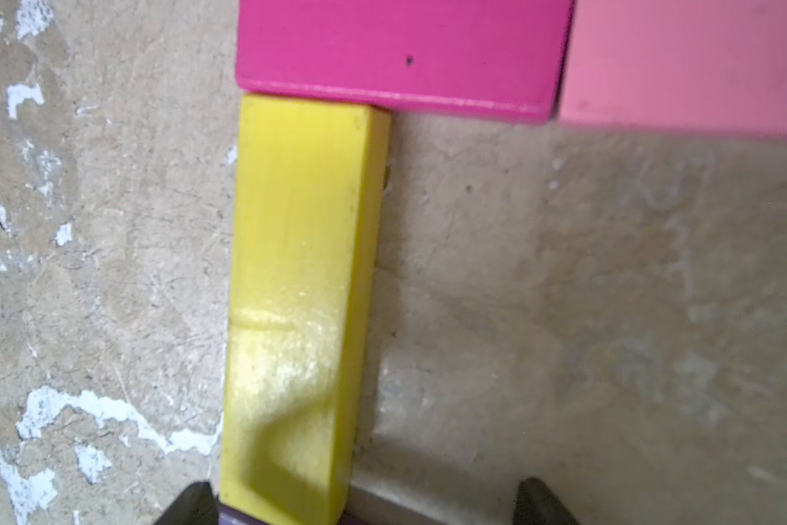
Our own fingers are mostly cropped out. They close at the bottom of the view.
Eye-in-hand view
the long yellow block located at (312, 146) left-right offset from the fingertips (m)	0.010 to the left
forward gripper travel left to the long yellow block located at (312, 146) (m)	0.023
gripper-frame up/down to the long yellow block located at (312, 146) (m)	0.066 up
